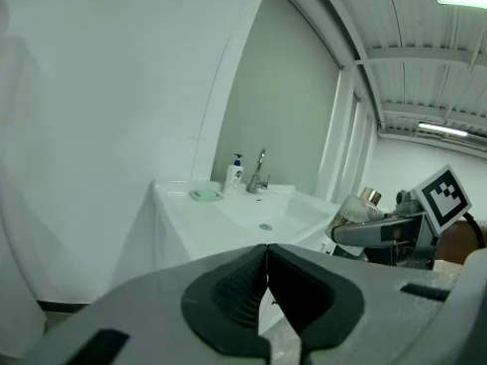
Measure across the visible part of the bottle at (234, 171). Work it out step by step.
Physical span: about 20.4 cm
Opposite edges: (230, 194), (238, 154)
Apparent span = sqrt((238 - 230)^2 + (194 - 154)^2) = 41 px
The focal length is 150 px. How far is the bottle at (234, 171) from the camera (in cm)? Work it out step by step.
Depth = focal length * physical span / apparent span = 150 * 20.4 / 41 = 74.6 cm
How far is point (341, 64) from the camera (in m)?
1.864
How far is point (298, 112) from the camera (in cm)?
137.2
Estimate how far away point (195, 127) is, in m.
0.624
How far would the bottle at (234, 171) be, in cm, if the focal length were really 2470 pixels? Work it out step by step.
Depth = focal length * physical span / apparent span = 2470 * 20.4 / 41 = 1229.0 cm
